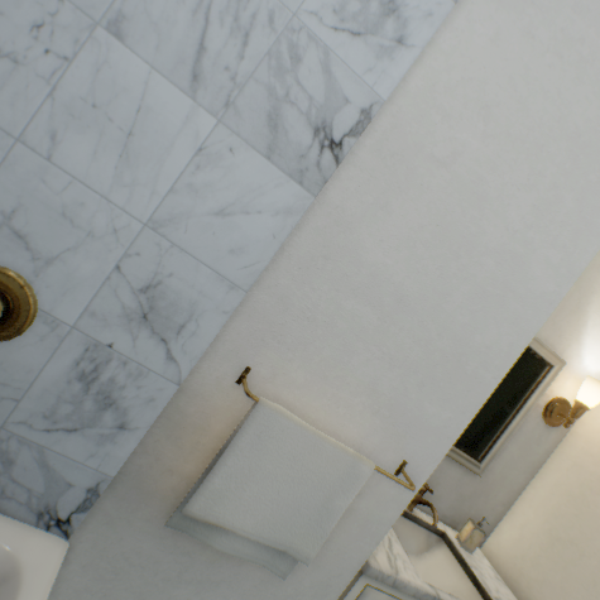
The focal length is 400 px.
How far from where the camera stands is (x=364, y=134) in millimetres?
852

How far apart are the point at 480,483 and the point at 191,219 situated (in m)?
1.82

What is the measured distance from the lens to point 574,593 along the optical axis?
160 centimetres

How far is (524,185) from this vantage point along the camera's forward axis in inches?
37.7

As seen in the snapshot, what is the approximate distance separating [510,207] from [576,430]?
58.6 inches

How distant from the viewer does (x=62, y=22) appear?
0.69m

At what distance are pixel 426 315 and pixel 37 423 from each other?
88 centimetres

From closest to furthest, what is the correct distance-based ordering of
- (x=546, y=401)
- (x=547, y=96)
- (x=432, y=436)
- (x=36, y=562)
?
1. (x=36, y=562)
2. (x=547, y=96)
3. (x=432, y=436)
4. (x=546, y=401)

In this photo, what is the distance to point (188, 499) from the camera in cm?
89

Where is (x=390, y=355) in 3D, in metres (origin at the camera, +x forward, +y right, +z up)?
(1.00, 0.22, -0.13)

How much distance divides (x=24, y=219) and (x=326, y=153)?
23.3 inches

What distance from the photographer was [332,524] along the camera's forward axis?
95 centimetres

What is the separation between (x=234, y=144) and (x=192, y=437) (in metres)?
0.65

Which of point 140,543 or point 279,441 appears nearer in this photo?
point 279,441

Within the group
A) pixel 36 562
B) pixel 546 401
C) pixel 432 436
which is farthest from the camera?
pixel 546 401

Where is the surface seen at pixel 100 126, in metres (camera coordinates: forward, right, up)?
(0.74, -0.37, 0.32)

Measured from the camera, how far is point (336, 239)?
2.94 feet

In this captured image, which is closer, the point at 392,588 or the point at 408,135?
the point at 408,135

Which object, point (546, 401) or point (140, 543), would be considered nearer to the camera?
point (140, 543)

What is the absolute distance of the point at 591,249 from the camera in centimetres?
104

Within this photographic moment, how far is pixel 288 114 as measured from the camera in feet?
2.63

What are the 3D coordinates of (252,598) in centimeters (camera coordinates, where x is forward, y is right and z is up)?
(108, -12, -76)

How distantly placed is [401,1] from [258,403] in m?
0.87
